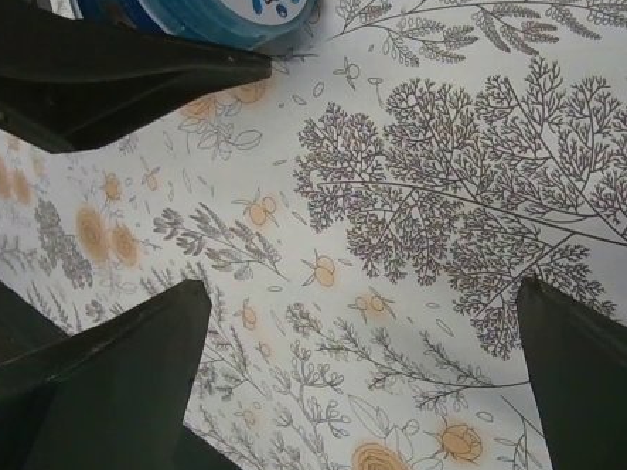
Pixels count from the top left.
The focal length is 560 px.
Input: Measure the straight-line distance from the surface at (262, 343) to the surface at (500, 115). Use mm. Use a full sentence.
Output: The straight-line distance between the surface at (262, 343) and the surface at (500, 115) is 182 mm.
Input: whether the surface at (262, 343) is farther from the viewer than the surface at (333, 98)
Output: yes
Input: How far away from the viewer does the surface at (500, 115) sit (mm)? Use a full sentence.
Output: The surface at (500, 115) has a depth from the camera of 179 mm.
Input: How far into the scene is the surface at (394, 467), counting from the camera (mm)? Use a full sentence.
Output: Judging by eye, the surface at (394, 467) is 262 mm from the camera.
